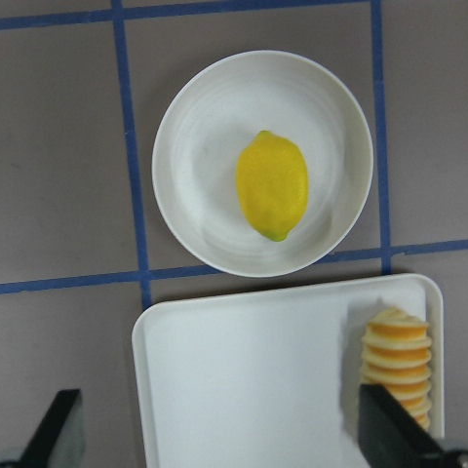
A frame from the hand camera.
Given the wrist camera frame, should the end effector be moved up or down to point directly at the bowl at pixel (278,92)?
=> up
Given the wrist camera frame, should the end effector be moved up or down to point directly at the lemon?
=> up
Sideways, where's the bowl at pixel (278,92) compared to the fingertips?
=> 0.073 m right
Should the end effector go left or right so it's aligned with the lemon?
=> right
Would the gripper still be short of the lemon after advancing 0.3 m in the direction it points?
=> no
Project the fingertip-to-bowl at pixel (278,92) vector onto the approach axis: how long is it?
=> about 0.274 m
